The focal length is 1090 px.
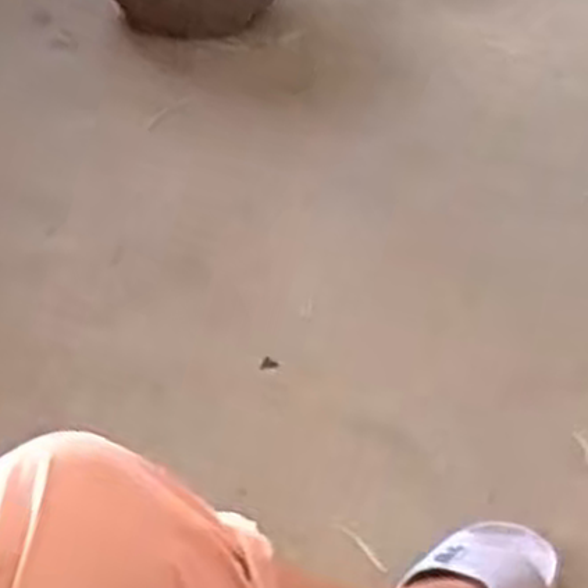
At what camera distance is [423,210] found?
5.250 ft

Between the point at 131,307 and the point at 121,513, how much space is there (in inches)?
30.79

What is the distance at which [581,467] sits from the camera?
112.8cm

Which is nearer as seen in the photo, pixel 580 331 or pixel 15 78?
pixel 580 331

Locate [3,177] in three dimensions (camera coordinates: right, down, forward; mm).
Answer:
(-438, -177, 1597)

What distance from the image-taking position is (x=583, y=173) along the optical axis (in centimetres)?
158.8

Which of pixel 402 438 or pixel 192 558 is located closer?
pixel 192 558

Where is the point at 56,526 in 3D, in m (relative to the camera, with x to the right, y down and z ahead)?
(-0.125, 0.122, 0.563)

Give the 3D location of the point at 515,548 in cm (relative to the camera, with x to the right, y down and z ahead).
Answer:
(19.6, 22.8, 101.8)

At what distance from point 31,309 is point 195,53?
2.104 ft

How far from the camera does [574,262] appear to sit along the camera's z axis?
146.5 cm

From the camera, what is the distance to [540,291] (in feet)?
4.744

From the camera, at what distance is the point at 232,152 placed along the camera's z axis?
65.91 inches

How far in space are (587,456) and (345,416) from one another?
0.243 meters

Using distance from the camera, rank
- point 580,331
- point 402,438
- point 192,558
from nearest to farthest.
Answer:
point 192,558 → point 402,438 → point 580,331

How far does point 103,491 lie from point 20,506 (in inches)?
2.01

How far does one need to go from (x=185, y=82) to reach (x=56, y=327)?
609 millimetres

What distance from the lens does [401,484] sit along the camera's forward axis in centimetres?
111.4

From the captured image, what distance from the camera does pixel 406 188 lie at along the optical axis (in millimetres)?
1629

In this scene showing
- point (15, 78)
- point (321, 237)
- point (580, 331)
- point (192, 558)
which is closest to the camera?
point (192, 558)

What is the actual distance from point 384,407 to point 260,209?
0.474 metres

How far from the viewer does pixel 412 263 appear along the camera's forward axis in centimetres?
151.8
